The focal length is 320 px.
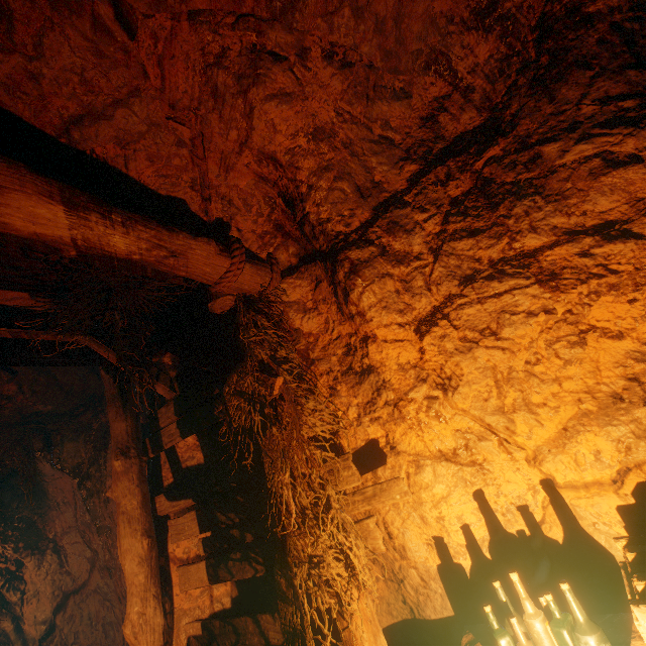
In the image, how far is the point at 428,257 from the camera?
2.66m

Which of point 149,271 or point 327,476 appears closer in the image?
point 327,476

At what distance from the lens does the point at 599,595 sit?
2211 millimetres

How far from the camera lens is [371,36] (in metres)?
2.25

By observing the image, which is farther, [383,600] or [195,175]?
[383,600]

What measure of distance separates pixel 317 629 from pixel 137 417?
3.19 metres

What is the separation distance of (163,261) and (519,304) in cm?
250

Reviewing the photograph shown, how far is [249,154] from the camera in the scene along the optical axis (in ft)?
8.20

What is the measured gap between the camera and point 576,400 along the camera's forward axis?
2230mm

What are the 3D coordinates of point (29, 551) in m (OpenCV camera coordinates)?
(-5.23, 4.08, 5.77)

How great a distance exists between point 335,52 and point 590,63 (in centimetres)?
162

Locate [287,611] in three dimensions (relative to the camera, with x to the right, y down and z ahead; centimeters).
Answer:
(-26, 211, 236)

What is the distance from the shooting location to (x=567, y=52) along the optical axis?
206cm

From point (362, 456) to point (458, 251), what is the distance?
1.92 m

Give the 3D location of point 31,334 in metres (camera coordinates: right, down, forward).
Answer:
(-3.04, 0.12, 3.37)

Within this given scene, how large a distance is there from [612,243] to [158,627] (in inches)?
209

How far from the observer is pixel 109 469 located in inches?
201

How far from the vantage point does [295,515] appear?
2.28 meters

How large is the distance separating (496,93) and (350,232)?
1.48m

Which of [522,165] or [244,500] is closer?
[522,165]

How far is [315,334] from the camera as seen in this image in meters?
3.11

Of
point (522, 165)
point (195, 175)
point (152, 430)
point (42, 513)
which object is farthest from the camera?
point (42, 513)

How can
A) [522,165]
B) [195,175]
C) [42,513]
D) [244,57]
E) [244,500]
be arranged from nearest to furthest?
[244,57], [522,165], [195,175], [244,500], [42,513]
